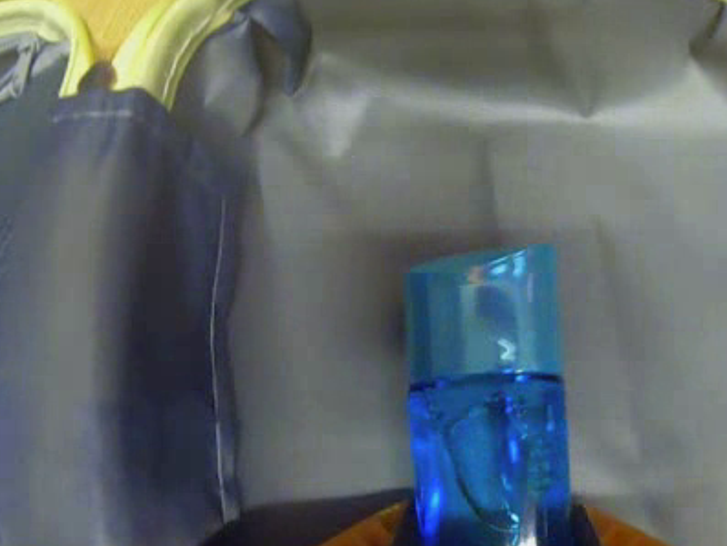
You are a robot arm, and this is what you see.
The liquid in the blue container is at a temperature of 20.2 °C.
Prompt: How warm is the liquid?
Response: The liquid is at 20.2 °C.

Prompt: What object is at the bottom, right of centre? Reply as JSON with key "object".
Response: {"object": "bottle"}

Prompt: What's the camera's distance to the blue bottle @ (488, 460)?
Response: 116 millimeters.

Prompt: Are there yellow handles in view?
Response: Yes, at the top left.

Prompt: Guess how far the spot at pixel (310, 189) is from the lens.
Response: 182 millimeters from the camera.

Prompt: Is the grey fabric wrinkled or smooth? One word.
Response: Wrinkled

